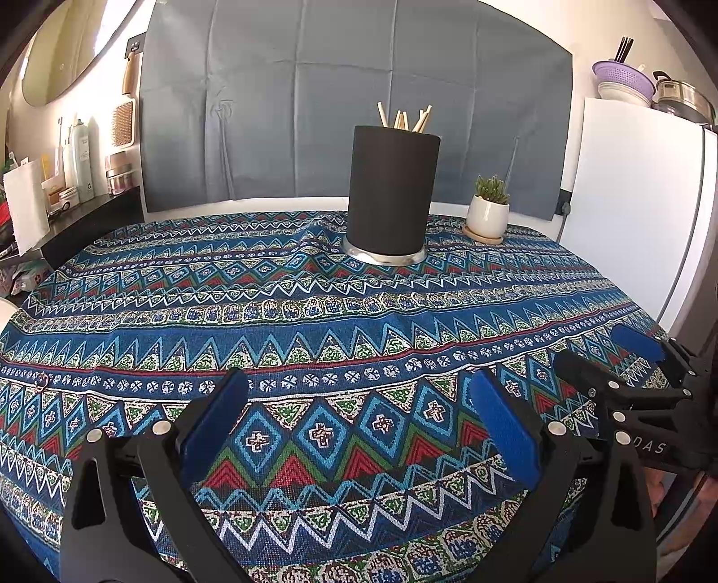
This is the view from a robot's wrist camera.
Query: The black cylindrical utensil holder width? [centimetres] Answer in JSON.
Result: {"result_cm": 9.9}
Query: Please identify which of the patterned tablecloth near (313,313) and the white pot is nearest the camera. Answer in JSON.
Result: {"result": "patterned tablecloth"}
